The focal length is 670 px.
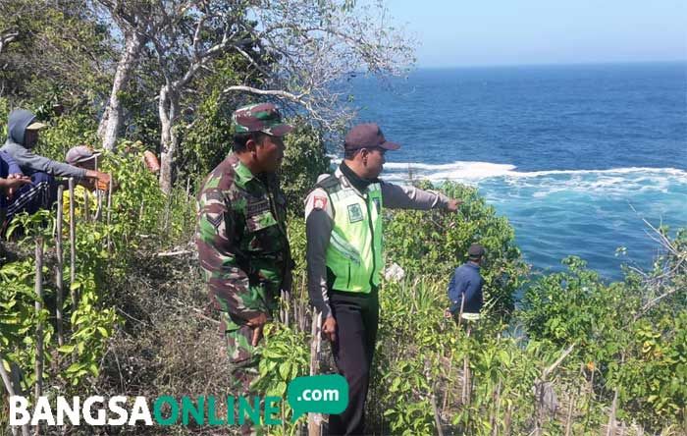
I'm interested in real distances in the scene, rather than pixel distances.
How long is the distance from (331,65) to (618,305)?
627cm

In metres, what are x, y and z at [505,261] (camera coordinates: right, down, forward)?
(1.96, 0.53, 8.02)

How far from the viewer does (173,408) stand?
368 cm

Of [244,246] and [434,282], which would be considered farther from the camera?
[434,282]

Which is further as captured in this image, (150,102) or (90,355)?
(150,102)

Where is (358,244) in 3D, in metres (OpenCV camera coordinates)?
(0.08, 0.13, 3.35)

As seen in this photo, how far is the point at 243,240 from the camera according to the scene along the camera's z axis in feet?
10.2

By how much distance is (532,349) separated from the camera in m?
3.74

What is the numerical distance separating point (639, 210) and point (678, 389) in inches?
817

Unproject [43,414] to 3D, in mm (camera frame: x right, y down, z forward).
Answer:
(-1482, 973, 3291)

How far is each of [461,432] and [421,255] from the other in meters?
4.02

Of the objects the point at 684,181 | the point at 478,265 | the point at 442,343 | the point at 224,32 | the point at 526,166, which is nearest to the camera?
the point at 442,343

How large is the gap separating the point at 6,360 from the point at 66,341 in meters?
0.86

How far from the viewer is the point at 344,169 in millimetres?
3414

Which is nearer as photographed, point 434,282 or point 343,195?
point 343,195

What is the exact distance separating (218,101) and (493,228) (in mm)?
5229

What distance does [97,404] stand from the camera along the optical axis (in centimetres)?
362

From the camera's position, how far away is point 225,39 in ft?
36.8

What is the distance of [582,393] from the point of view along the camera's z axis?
4.71 metres

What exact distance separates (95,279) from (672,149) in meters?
43.3

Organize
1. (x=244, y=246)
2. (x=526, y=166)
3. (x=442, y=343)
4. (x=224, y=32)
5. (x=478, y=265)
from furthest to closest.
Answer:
(x=526, y=166), (x=224, y=32), (x=478, y=265), (x=442, y=343), (x=244, y=246)

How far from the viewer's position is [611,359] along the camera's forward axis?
5.59 metres

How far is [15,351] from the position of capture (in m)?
3.33
